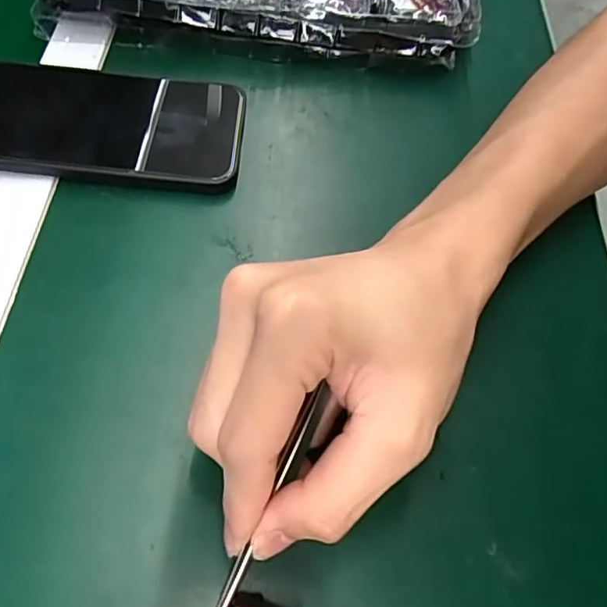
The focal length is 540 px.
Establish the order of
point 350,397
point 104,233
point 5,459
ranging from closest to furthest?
point 350,397
point 5,459
point 104,233

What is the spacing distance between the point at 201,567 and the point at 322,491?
6.6cm

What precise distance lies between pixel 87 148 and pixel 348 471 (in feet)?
0.706

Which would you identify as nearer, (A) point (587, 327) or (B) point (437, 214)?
(B) point (437, 214)

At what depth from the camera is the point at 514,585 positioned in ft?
0.730

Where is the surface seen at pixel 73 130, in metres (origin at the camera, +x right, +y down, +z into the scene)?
(-0.129, -0.097, 0.282)

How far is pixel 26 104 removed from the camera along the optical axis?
0.285 metres

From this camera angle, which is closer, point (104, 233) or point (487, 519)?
point (487, 519)

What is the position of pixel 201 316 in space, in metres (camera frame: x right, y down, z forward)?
(-0.050, 0.006, 0.254)

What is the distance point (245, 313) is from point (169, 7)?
234mm

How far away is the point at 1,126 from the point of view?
0.278 meters

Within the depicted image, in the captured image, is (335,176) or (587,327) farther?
(335,176)

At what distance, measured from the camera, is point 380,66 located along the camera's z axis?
1.124ft

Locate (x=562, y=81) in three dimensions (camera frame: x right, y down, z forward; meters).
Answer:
(0.129, -0.113, 0.280)

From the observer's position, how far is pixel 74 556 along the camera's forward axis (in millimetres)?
207

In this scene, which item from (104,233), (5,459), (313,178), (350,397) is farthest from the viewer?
(313,178)

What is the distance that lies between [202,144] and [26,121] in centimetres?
10.1

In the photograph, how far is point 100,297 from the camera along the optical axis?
0.253 m

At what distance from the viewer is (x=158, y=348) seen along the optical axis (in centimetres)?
24.4

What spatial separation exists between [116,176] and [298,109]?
0.392 feet

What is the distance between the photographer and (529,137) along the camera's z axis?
10.13 inches

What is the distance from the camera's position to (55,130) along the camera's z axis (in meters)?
0.279

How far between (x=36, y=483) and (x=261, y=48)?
282 mm
